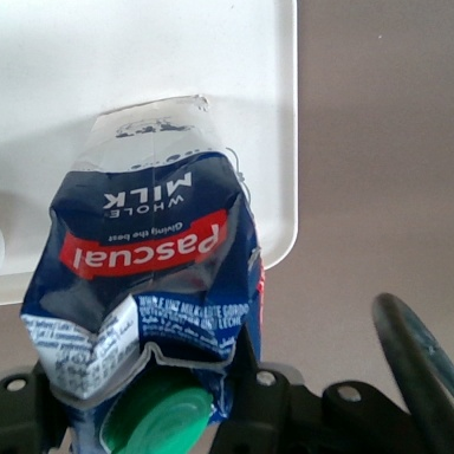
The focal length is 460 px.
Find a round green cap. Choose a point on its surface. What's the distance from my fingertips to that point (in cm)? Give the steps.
Where the fingertips would meet: pixel (152, 338), depth ≈ 16.4 cm
Round green cap: pixel (160, 417), depth ≈ 11.6 cm
Ahead = object depth - fingertip depth = 11.6 - 16.4 = -4.8 cm
Right of the fingertips ≈ 0.5 cm
Down from the fingertips ≈ 0.3 cm
Total distance = √(ahead² + right² + down²) = √((-4.8)² + 0.5² + 0.3²) = 4.8 cm
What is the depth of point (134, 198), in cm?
16.2
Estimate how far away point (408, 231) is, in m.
0.35
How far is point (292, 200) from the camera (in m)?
0.33
